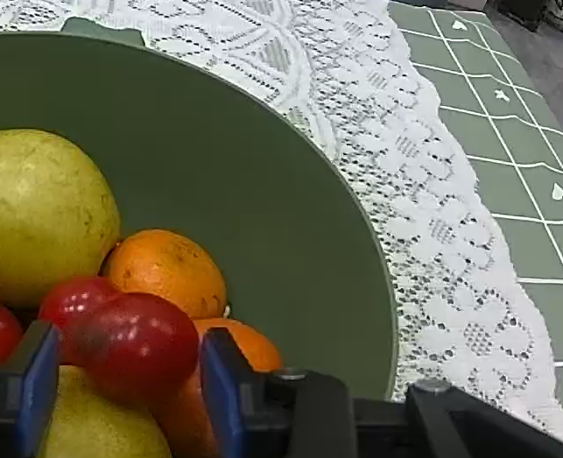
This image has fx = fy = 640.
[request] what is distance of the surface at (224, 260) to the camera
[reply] 238 millimetres
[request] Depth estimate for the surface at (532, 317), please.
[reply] 312 millimetres
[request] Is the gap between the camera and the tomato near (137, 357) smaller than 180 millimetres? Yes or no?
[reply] Yes
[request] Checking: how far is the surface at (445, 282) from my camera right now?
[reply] 310 millimetres
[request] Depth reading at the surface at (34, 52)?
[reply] 219 millimetres
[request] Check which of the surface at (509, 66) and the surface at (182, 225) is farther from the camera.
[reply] The surface at (509, 66)
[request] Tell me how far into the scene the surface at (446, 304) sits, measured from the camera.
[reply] 300 millimetres
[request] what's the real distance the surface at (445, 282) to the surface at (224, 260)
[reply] 124 millimetres
